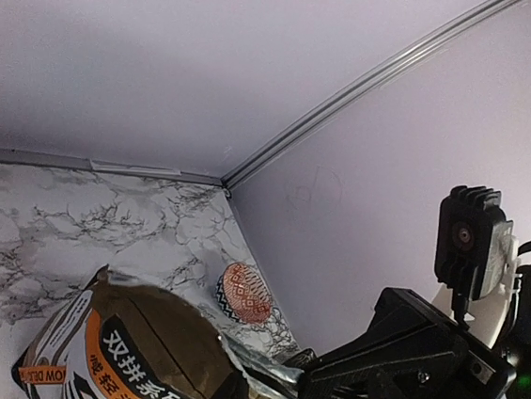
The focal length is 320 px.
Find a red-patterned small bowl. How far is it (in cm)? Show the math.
Position in the image: (243, 295)
Endpoints: (222, 275), (266, 319)
Apparent size = √((266 - 222)² + (319 - 275)²) = 62 px
Real size ≈ 11.4 cm
Distance = focal length × real size / apparent size = 320 × 11.4 / 62 = 58.8 cm
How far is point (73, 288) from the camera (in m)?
0.332
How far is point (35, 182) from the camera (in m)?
0.339
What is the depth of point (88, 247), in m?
0.380
